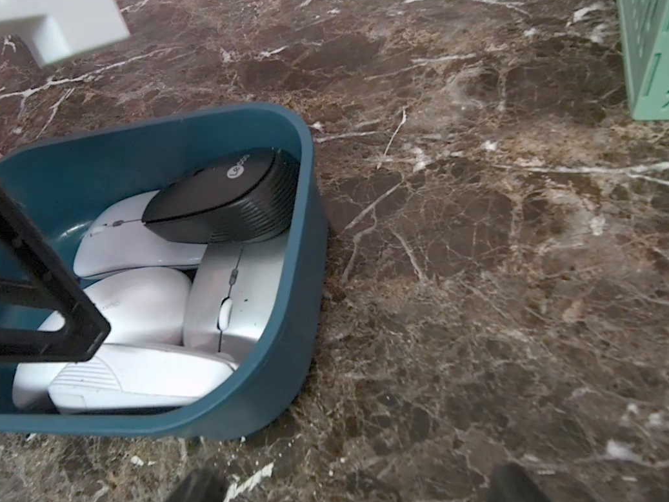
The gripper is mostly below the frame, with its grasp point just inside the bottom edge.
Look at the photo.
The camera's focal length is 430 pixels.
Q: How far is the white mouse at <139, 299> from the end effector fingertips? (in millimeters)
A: 182 millimeters
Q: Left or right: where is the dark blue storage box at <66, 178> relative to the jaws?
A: Left
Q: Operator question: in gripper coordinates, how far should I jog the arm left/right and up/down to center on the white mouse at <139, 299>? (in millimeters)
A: 115 millimeters left, 42 millimeters down
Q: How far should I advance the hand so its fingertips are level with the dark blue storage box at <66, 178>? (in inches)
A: 8.7 inches
